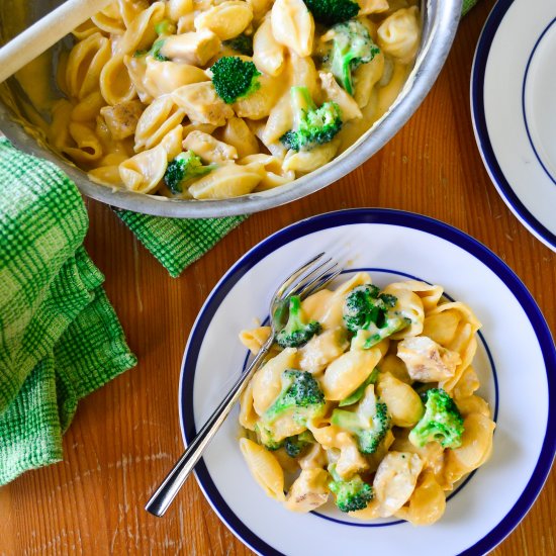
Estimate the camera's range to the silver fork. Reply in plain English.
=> Approximately 0.585 m.
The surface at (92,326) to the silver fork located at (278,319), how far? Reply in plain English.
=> The distance is about 0.119 m.
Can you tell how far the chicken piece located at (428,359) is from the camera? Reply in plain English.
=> I'd say 0.552 m.
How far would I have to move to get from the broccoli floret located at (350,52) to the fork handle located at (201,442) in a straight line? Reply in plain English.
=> About 0.244 m.
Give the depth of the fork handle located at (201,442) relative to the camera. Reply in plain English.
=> Roughly 0.566 m from the viewpoint.
